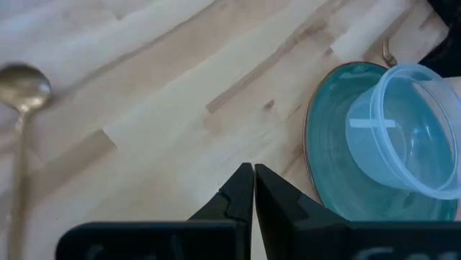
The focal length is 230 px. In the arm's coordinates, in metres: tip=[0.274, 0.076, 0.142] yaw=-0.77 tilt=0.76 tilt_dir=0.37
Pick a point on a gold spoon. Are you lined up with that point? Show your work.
Gold spoon: pixel (26, 86)
Spot straight below the gripper: (191, 194)
Gap right in the picture ≈ -0.151 m
Gap up in the picture ≈ 0.085 m
Picture right, in the arm's axes = (cos(yaw), sin(yaw)) = (cos(-0.77), sin(-0.77)) = (0.718, -0.696)
Picture up, in the arm's axes = (-sin(yaw), cos(yaw)) = (0.696, 0.718)
Move = gap right × picture right + gap up × picture up = -0.151 × (0.718, -0.696) + 0.085 × (0.696, 0.718) = (-0.049, 0.166) m
Goal = tip + move = (0.274, 0.076) + (-0.049, 0.166) = (0.225, 0.242) m
Distance to move = √((-0.049)² + 0.166²) = 0.173 m
Lined up (within 0.02 m)? 0.173 ≥ 0.02, so no
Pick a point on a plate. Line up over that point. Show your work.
Plate: pixel (331, 166)
Spot straight below the gripper: (191, 194)
Gap right in the picture ≈ 0.170 m
Gap up in the picture ≈ 0.036 m
Picture right, in the arm's axes = (cos(yaw), sin(yaw)) = (cos(-0.77), sin(-0.77)) = (0.718, -0.696)
Picture up, in the arm's axes = (-sin(yaw), cos(yaw)) = (0.696, 0.718)
Move = gap right × picture right + gap up × picture up = 0.170 × (0.718, -0.696) + 0.036 × (0.696, 0.718) = (0.147, -0.092) m
Goal = tip + move = (0.274, 0.076) + (0.147, -0.092) = (0.421, -0.016) m
Distance to move = √(0.147² + (-0.092)²) = 0.173 m
Lined up before moving (within 0.02 m)? 0.173 ≥ 0.02, so no
